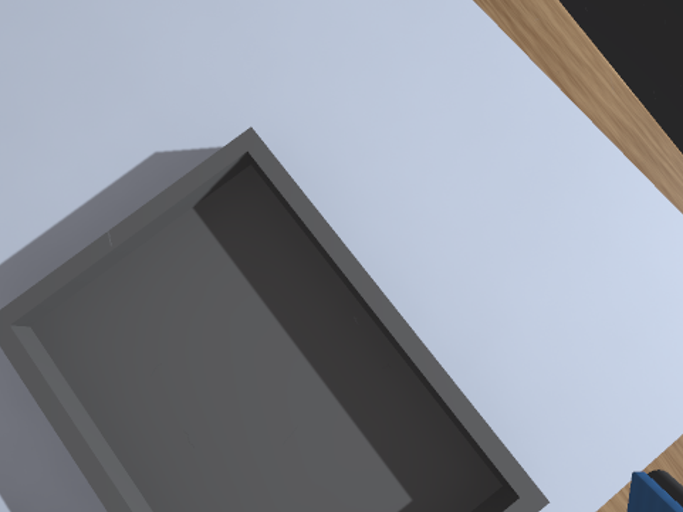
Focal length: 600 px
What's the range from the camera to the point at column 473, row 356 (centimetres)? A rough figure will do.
About 22 cm.

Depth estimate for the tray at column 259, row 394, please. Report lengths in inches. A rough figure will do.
8 in from the camera.

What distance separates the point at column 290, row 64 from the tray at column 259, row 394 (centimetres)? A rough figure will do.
That's roughly 13 cm.

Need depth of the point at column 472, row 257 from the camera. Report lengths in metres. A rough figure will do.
Estimated at 0.23 m.

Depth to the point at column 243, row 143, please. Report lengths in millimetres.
Estimated at 207 mm.

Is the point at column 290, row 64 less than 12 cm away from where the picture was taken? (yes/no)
no

